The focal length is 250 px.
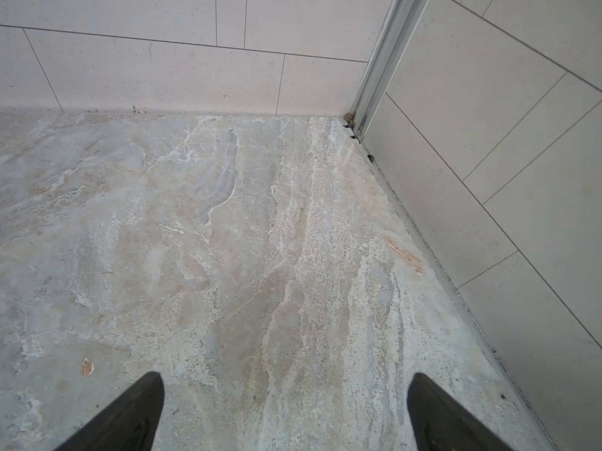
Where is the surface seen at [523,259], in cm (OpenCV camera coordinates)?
(23.2, 3.5, 28.6)

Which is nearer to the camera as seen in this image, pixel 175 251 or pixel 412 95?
pixel 175 251

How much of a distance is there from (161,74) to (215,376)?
37.1 cm

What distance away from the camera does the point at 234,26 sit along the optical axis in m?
0.345

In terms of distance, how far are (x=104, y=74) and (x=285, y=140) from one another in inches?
9.93

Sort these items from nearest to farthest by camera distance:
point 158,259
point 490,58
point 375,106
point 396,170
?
point 158,259
point 490,58
point 396,170
point 375,106

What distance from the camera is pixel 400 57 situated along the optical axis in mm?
419

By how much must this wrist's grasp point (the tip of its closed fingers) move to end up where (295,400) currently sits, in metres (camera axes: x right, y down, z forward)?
(0.005, 0.072, 0.101)

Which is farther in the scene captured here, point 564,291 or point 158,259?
point 564,291

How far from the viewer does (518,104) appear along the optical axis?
28.7cm

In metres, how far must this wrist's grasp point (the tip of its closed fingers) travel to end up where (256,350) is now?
0.125

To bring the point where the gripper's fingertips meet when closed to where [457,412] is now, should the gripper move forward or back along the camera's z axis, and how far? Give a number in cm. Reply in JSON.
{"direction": "back", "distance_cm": 2.0}

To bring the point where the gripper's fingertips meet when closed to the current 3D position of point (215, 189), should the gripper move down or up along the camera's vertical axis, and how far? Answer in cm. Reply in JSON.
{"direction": "up", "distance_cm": 9.6}

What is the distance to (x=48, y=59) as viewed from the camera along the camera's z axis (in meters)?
0.298

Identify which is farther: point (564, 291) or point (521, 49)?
point (521, 49)

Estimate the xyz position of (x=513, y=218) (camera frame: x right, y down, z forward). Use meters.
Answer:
(0.226, -0.005, 0.294)

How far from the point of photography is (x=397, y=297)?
0.272 meters

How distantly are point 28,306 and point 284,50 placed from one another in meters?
0.408

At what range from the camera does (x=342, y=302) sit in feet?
0.827

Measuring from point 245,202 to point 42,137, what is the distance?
0.249 meters

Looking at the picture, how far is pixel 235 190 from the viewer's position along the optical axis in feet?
0.999

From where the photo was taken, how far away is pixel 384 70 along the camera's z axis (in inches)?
17.10

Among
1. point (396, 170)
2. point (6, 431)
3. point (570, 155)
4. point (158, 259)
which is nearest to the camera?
point (6, 431)

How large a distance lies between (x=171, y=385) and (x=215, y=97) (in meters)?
0.373

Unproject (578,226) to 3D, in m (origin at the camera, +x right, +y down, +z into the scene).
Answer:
(0.246, 0.002, 0.250)

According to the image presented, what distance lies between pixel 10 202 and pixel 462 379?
1.500 ft

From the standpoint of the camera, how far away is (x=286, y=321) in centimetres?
22.6
